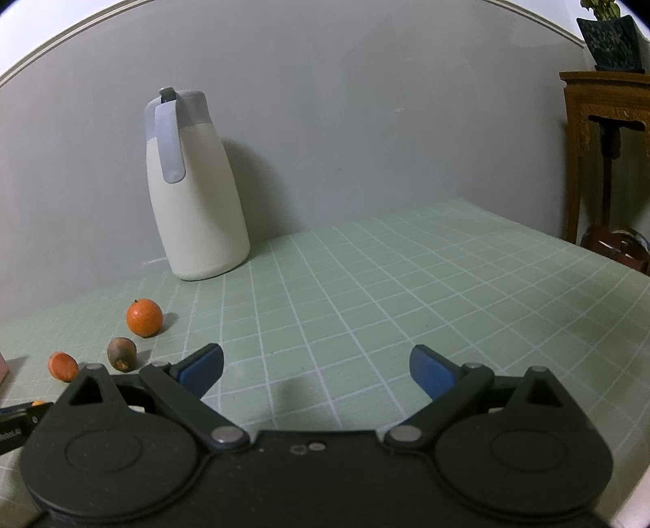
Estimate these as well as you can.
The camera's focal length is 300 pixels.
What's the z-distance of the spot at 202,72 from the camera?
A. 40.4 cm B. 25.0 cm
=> A.
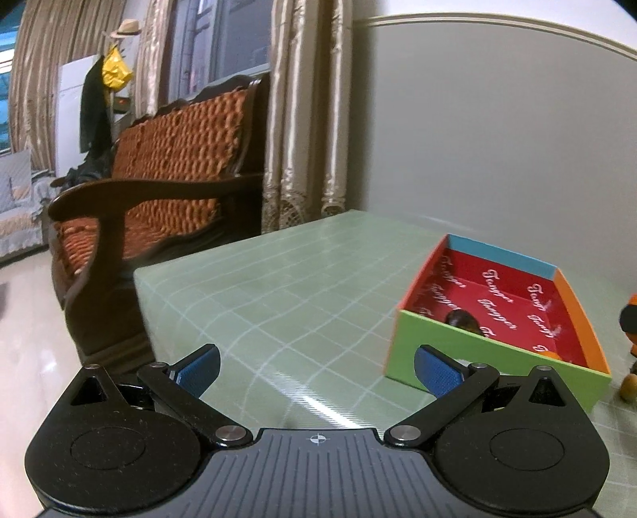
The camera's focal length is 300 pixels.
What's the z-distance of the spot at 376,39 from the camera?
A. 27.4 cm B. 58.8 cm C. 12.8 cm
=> B.
